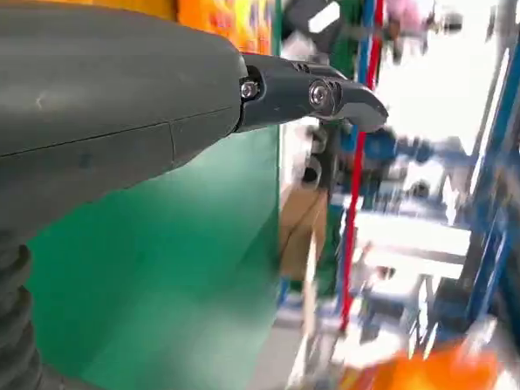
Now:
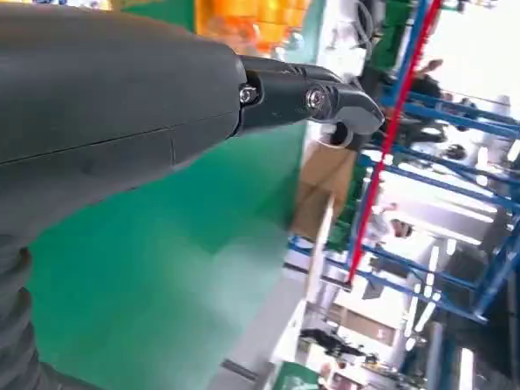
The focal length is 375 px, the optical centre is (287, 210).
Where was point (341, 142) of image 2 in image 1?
[312, 186]
